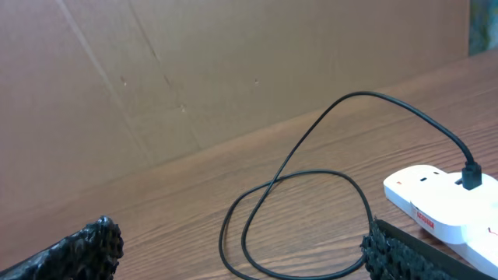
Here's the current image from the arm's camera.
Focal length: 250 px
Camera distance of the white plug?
About 8.6 inches
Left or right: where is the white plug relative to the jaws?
Right
